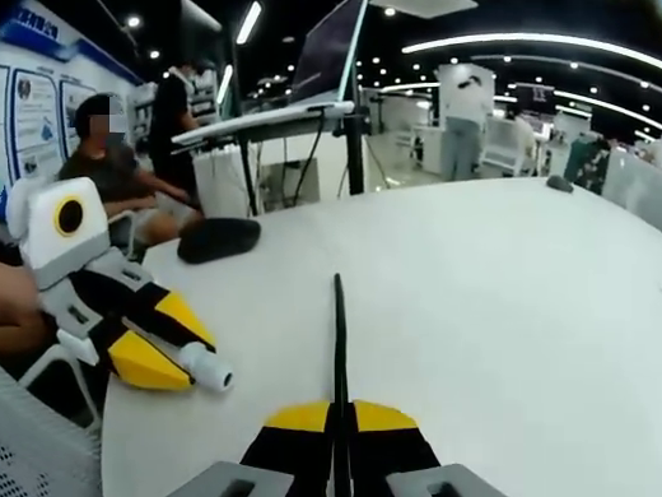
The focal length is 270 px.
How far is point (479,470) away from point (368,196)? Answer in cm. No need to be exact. approx. 40 centimeters
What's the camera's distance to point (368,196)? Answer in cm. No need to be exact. approx. 44 centimeters
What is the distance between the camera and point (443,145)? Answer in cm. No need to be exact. approx. 324 centimeters
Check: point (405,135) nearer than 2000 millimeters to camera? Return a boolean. false
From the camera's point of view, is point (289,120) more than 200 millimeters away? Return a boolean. true
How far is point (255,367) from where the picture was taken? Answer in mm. approx. 146 millimeters
